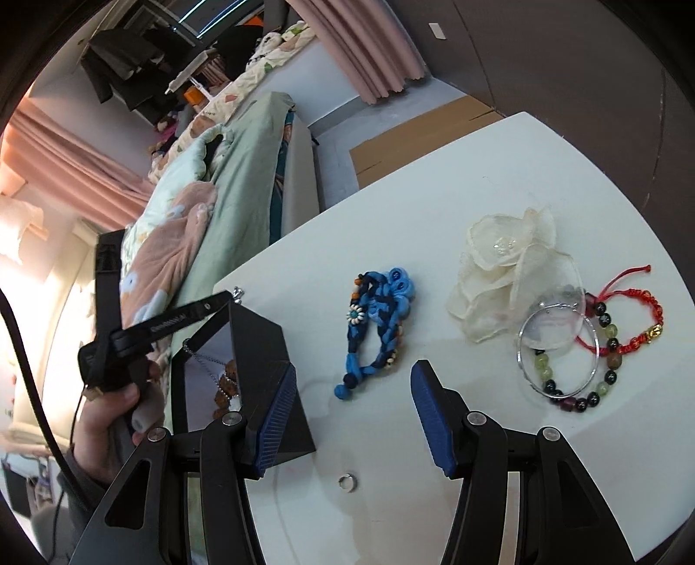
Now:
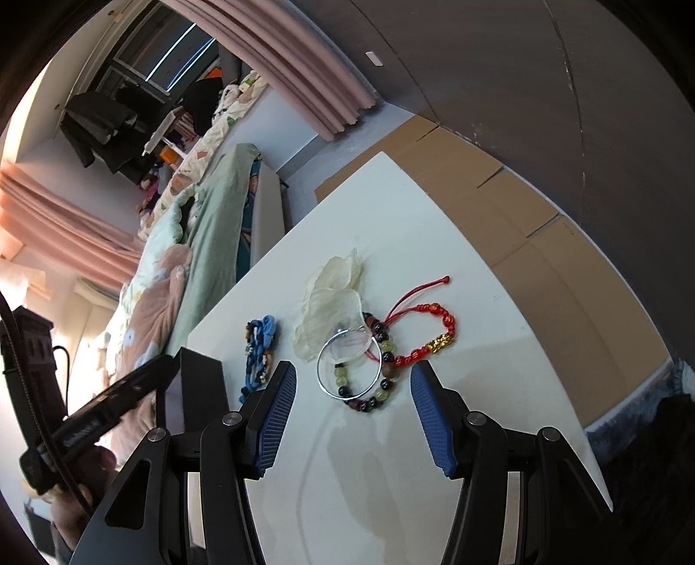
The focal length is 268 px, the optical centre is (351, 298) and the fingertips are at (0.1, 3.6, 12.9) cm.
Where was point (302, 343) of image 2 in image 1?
[477, 314]
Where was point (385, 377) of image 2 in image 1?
[610, 369]
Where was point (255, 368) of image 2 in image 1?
[378, 344]
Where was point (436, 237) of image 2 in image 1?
[625, 221]
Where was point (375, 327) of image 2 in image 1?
[599, 307]
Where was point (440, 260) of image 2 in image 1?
[633, 245]
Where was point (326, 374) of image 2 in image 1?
[525, 361]
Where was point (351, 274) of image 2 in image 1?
[555, 235]
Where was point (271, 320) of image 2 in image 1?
[405, 276]
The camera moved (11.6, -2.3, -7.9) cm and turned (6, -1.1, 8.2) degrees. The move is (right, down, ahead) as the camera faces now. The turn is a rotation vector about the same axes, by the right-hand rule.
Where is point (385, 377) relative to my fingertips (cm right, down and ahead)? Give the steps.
In image 1: (610, 369)
Lens distortion: too large to triangulate
Depth by eye ≈ 16.1 cm
Right of the camera ≈ 2.1 cm
Down from the camera ≈ 4.9 cm
From the fingertips = (right, down, depth) - fingertips = (2.1, 4.9, 16.1) - (0.1, 3.6, 12.9) = (2.0, 1.3, 3.2) cm
If I closed now, would that point be between the fingertips? no
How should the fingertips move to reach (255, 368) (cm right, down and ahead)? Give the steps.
In image 1: (378, 344)
Lens distortion: small
Without the rotation = (378, 344) rotated by (-6, 1.1, -8.2) degrees = (392, 369)
Parallax in x = 392 - 255 = 137 px
Pixels from centre = 392 - 351 = 41 px
Depth = (focal length * move right - pixels from centre * move ahead) / parallax = (268 * 11.6 - 41 * (-7.9)) / 137 = (3108.8 - (-323.9)) / 137 = 3432.7 / 137 = 25.1 cm
Right of the camera ≈ -9.6 cm
Down from the camera ≈ 6.9 cm
From the fingertips = (right, down, depth) - fingertips = (-9.6, 6.9, 25.1) - (0.1, 3.6, 12.9) = (-9.7, 3.3, 12.2) cm
If I closed now, would that point be between the fingertips? no
